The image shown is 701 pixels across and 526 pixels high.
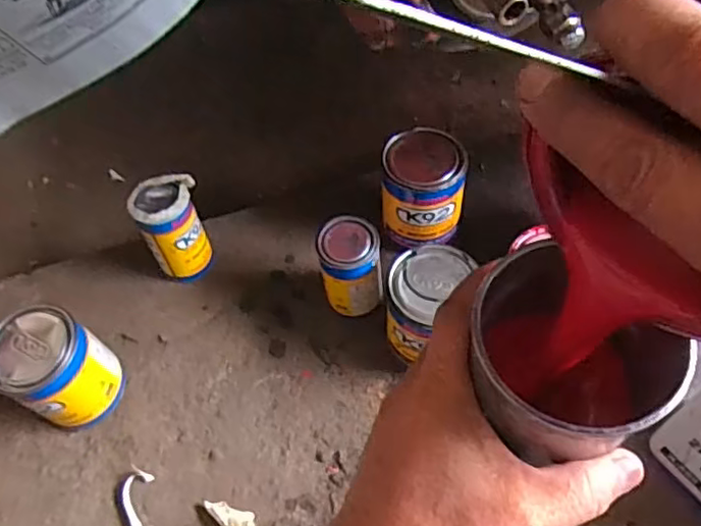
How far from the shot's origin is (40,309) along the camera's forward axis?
2.378 feet

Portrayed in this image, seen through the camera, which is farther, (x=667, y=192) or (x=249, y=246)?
(x=249, y=246)

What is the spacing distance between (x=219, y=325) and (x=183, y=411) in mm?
119

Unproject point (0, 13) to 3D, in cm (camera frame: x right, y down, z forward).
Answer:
(-14.3, -10.2, 26.1)

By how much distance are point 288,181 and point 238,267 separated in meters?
0.42

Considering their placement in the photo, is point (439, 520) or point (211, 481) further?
point (211, 481)

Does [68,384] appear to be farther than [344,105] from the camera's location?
No

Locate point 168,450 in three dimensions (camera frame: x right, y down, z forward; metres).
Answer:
(-0.216, 0.222, 0.756)

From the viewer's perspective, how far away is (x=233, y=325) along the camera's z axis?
83.5 centimetres

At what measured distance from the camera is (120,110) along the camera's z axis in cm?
113.2

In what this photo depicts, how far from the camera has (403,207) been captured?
0.81 meters

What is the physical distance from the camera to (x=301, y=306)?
2.773 ft

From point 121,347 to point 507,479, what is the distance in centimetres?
67.5

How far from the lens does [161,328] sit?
2.773ft

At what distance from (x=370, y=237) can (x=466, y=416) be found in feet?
1.59

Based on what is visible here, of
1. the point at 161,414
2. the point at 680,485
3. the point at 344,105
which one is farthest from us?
the point at 344,105

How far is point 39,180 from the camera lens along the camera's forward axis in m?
1.14

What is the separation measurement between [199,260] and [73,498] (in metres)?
0.33

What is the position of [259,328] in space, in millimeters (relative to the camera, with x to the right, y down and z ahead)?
(-119, 86, 828)

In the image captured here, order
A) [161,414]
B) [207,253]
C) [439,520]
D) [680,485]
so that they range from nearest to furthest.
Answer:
[439,520], [680,485], [161,414], [207,253]

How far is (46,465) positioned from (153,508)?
0.15m

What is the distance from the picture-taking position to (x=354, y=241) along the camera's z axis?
28.91 inches

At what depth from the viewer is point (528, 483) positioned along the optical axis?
25.1 cm
